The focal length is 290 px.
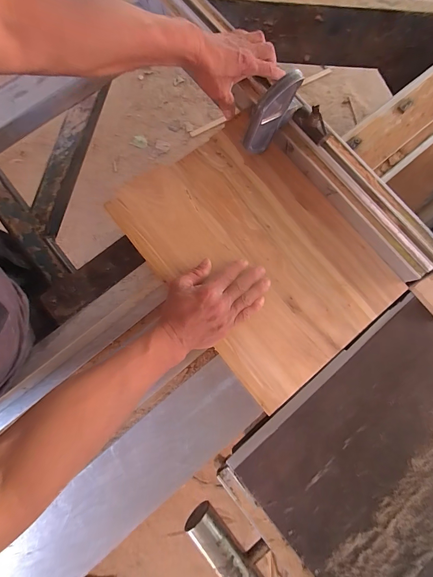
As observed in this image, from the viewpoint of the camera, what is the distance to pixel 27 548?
0.46m

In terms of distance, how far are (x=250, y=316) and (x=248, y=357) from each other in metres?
0.06

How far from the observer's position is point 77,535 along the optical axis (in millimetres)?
462

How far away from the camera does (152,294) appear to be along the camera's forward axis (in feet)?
1.62

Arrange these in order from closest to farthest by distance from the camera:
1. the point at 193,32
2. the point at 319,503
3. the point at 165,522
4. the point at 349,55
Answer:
the point at 193,32
the point at 319,503
the point at 349,55
the point at 165,522

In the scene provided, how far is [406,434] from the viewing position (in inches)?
17.64

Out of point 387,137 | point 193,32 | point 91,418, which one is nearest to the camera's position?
point 91,418

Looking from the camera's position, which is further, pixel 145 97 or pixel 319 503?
pixel 145 97

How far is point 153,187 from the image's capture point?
0.49 metres

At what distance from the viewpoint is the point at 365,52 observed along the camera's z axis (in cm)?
100.3

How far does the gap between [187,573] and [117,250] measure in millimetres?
1304

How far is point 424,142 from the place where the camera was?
1.846ft

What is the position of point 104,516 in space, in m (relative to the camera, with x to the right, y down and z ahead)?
(-0.154, 0.318, 0.462)

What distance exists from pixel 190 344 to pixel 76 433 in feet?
0.55

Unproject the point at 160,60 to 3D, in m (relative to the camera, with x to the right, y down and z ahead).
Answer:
(-0.072, -0.309, 0.375)

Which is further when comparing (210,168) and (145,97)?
(145,97)

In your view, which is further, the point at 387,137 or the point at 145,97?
the point at 145,97

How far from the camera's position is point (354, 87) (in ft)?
5.21

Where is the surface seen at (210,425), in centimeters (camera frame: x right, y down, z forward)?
(-0.5, 20.3, 46.8)

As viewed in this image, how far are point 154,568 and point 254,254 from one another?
52.89 inches

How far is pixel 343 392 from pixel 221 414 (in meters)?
0.20

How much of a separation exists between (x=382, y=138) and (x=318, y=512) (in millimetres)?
680

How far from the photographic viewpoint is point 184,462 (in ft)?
1.53
